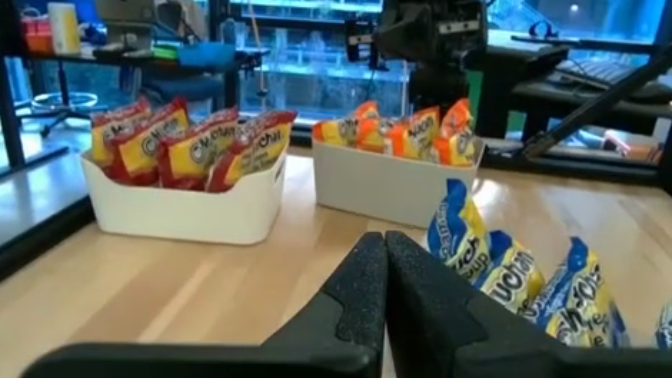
### camera to the spot at (328, 100) distance pls
Round it. Spell it out.
ten feet

### I want to know how far the spot at (176, 55) is from the camera. Round it. Spell it out.
seven feet

### How far from the camera would you say the spot at (466, 277) is? Round it. Spell it out.
one foot

